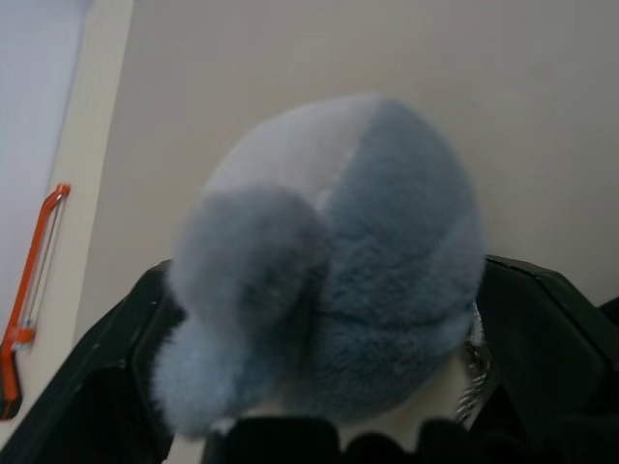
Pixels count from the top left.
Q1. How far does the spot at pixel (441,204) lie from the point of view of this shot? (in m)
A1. 0.073

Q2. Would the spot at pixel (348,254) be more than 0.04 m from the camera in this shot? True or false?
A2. True

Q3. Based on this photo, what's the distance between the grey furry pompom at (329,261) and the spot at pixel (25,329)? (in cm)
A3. 43.1

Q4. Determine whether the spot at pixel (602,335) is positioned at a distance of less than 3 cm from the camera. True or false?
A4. False

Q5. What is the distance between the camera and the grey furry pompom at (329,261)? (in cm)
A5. 6.4

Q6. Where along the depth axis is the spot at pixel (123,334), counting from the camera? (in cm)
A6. 6.2

